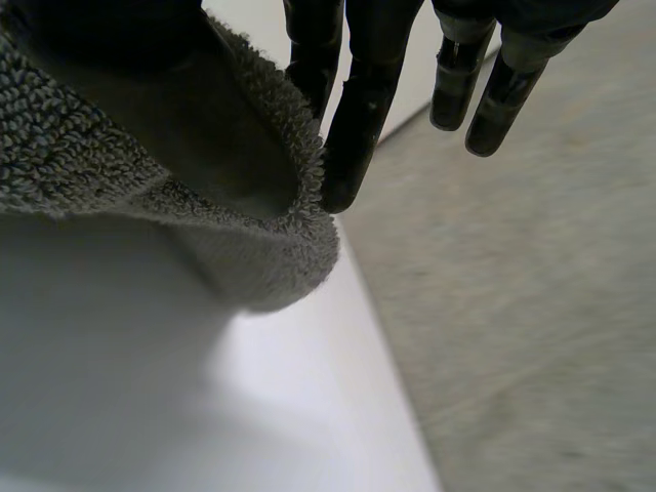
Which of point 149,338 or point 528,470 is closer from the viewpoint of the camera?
point 149,338

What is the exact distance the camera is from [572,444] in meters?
0.42

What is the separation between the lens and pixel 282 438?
0.30m

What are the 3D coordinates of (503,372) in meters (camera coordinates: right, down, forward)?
(0.222, 0.161, 0.498)

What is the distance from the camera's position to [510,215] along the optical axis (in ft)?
1.99

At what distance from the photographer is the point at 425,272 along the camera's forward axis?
25.66 inches

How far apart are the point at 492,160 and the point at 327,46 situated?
24.24 inches

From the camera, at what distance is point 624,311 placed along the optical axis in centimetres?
45.1

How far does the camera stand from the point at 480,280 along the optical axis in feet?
1.91

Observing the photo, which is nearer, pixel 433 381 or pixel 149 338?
pixel 149 338

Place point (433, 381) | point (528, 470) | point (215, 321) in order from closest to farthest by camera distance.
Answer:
1. point (215, 321)
2. point (528, 470)
3. point (433, 381)

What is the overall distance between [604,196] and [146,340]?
0.57 m

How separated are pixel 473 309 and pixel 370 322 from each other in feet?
0.51

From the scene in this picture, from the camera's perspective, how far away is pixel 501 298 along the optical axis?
1.801 feet

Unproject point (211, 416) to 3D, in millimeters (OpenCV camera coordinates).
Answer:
(-71, 109, 252)

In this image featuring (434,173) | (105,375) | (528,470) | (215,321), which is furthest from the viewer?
(434,173)

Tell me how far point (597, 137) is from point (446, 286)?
0.31m

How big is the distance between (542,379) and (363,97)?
0.46 meters

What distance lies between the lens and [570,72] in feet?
2.21

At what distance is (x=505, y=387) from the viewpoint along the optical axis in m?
0.49

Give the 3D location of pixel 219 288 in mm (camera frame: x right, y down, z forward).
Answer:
(-88, 39, 341)

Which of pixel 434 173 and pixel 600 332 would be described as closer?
pixel 600 332

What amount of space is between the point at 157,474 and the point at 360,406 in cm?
26.6
